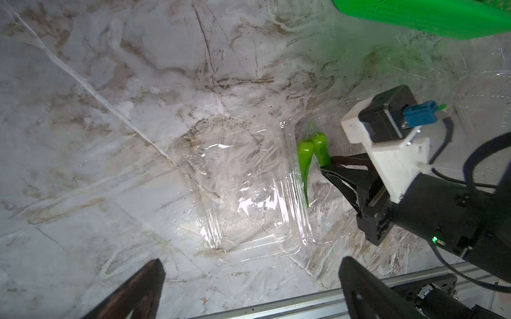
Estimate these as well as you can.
- How much further along its pointing direction must the tool tip go to reach the level of the green basket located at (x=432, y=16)? (Unit: centimeters) Roughly is fine.
- 23 cm
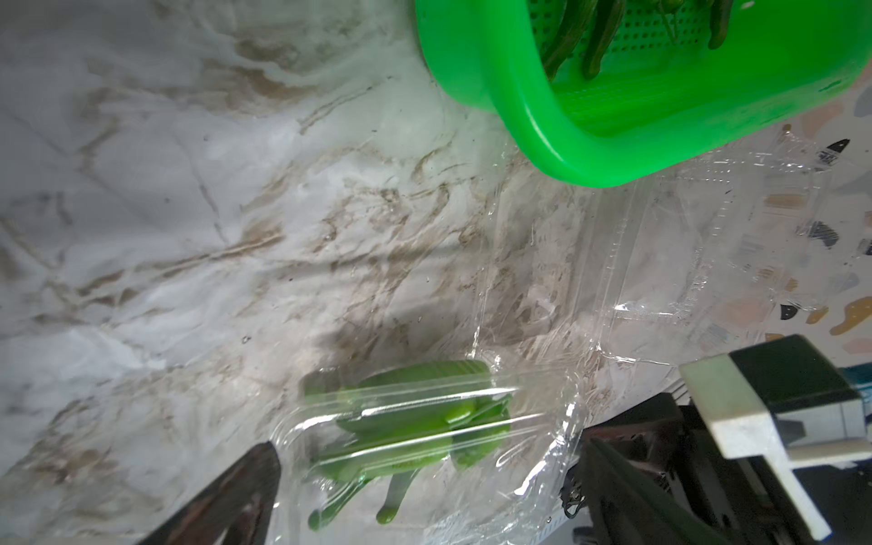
- How much further along its pointing direction must the tool tip go to reach the level of the green basket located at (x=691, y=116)? (Unit: centimeters) Roughly is fine.
- 9 cm
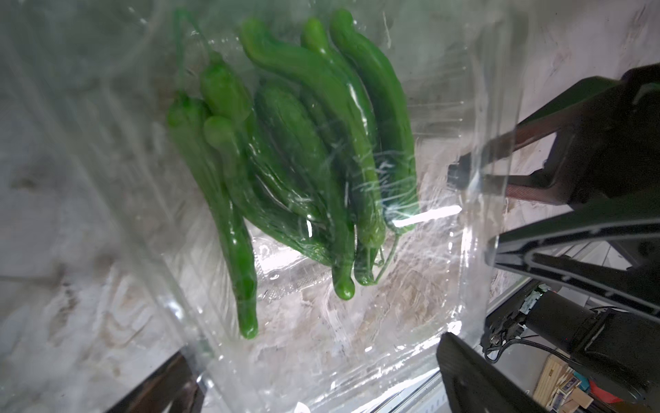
- How much further along its pointing direction must the tool tip go to reach the level of the container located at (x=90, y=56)? (Unit: centimeters) Roughly is fine.
- 4 cm
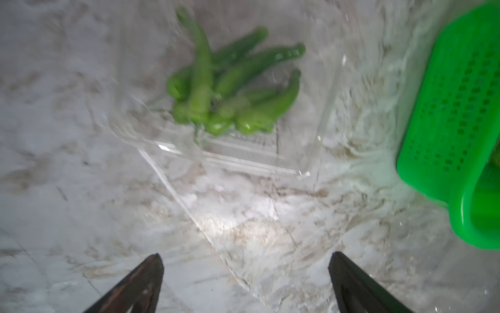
- How much further along its pointing direction must the tool tip go to reach the level of the container located at (x=155, y=47)? (Unit: centimeters) Roughly is fine.
- 14 cm
